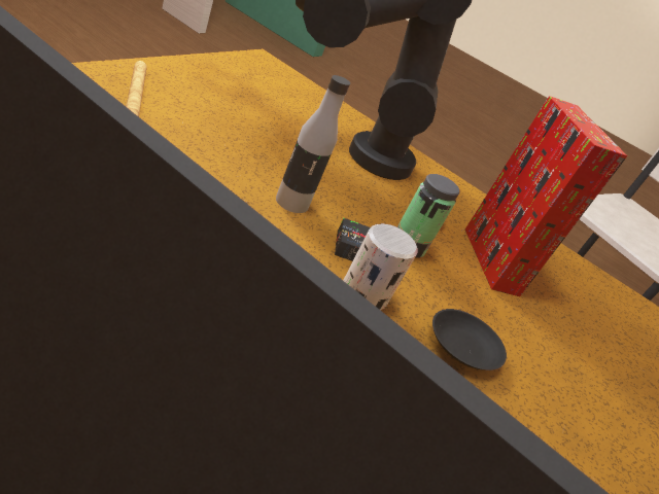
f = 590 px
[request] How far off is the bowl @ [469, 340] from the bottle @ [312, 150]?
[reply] around 14.7 inches
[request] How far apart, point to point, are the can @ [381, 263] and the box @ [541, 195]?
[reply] around 12.8 inches
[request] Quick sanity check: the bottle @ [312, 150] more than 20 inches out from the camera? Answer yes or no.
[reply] yes
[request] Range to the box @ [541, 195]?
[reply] around 37.8 inches
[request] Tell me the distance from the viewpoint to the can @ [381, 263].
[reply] around 31.7 inches
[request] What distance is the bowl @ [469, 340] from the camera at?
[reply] around 34.9 inches
